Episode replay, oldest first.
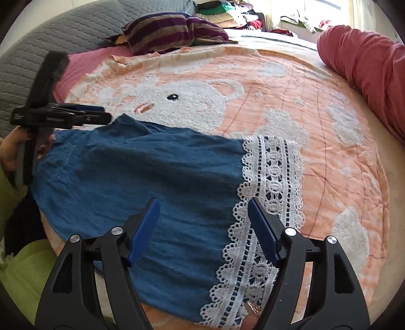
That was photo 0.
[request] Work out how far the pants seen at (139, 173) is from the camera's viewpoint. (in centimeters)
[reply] 17.2
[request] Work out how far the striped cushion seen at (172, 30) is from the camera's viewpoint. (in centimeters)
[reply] 56.0
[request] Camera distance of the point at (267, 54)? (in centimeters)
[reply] 47.0
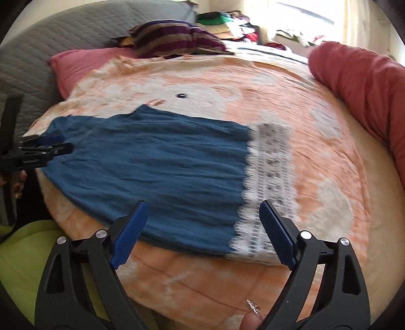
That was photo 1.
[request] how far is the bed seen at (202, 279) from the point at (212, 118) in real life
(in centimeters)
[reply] 27.7
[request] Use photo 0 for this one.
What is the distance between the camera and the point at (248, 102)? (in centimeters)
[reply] 28.2
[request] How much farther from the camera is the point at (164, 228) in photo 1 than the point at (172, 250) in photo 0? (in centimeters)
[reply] 2.3
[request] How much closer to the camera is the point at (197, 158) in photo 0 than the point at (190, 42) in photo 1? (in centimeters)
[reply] 51.8
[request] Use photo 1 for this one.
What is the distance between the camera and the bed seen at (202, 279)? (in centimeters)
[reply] 11.6
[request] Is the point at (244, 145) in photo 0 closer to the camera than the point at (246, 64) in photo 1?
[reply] yep
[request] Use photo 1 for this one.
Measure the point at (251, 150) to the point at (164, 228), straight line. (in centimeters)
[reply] 15.2
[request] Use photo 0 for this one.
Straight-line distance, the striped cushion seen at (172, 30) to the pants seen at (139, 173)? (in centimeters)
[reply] 77.2
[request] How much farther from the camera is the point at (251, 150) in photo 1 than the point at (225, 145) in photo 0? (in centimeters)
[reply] 2.9
